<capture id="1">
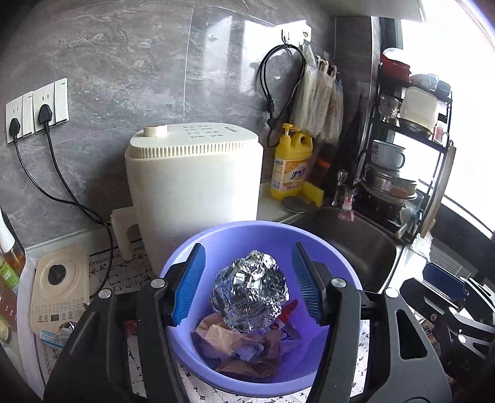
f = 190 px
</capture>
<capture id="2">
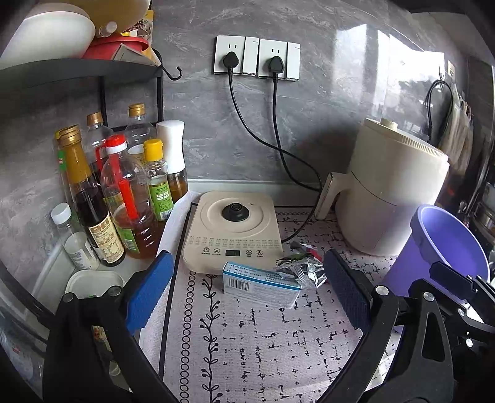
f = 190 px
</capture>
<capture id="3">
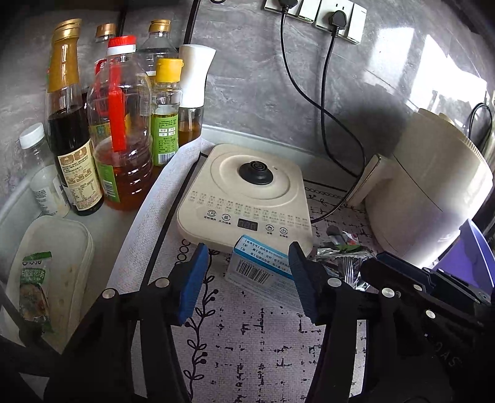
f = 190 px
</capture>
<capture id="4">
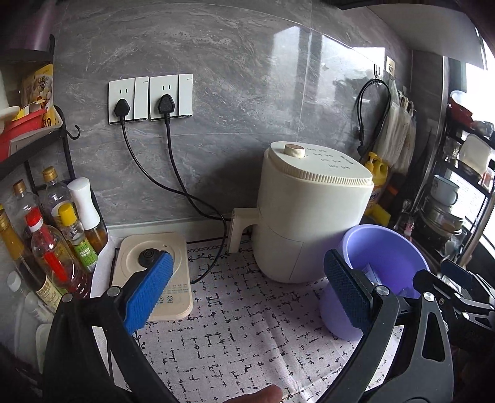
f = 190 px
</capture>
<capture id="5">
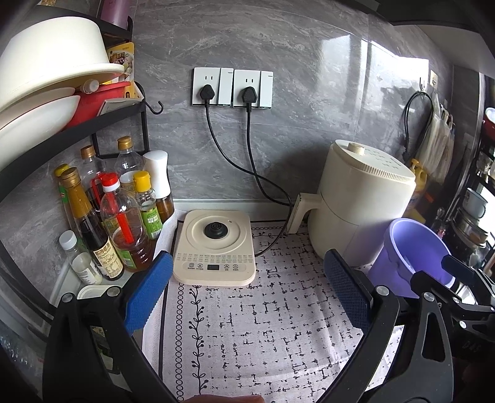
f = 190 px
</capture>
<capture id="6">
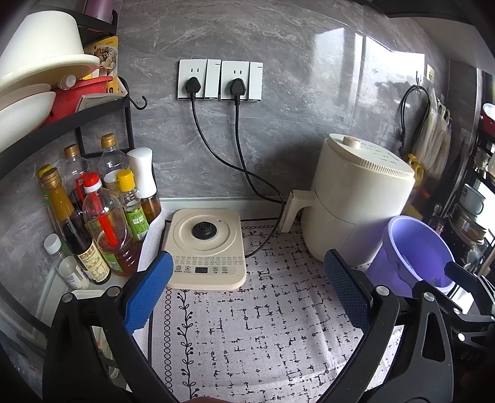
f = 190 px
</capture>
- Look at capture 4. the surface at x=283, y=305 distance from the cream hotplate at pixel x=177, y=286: 8 in
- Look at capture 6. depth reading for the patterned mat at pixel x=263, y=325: 11 in
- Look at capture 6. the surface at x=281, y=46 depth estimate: 12 in
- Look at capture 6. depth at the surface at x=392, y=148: 19 in
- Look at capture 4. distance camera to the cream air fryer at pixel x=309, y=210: 11 in
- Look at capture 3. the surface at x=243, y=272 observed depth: 7 in
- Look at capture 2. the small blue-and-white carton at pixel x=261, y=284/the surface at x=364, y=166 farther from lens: The surface at x=364, y=166
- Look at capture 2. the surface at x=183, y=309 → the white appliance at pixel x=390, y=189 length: 15 in
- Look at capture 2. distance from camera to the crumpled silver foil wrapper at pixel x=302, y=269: 8 in
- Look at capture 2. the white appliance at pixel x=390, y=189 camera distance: 10 in
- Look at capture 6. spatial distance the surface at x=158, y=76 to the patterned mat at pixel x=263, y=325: 21 in
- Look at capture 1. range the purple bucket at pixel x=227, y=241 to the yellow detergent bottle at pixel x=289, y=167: 15 in
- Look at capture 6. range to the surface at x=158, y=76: 12 in
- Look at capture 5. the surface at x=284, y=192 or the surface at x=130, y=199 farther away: The surface at x=284, y=192
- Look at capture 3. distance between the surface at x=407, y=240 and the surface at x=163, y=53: 19 in
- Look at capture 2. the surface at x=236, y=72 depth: 13 in
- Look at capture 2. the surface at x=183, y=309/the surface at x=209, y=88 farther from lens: The surface at x=209, y=88
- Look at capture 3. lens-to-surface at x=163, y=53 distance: 8 in
